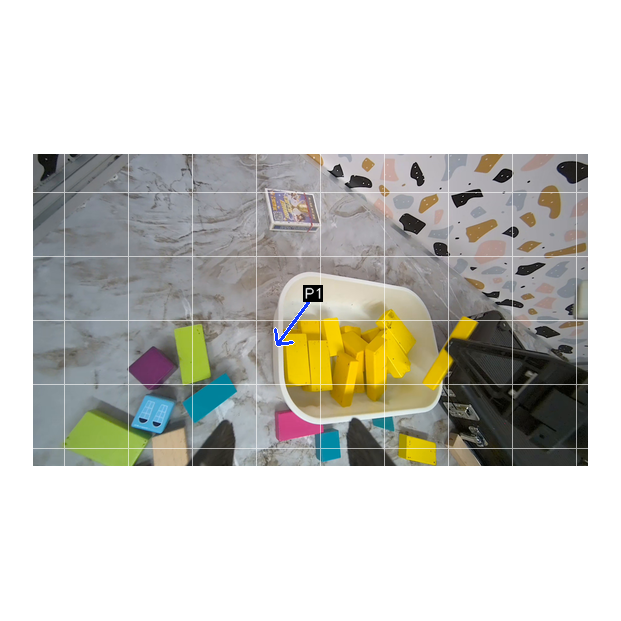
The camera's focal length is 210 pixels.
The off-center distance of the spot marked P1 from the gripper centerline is 0.015m to the left.
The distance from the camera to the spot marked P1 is 0.218m.
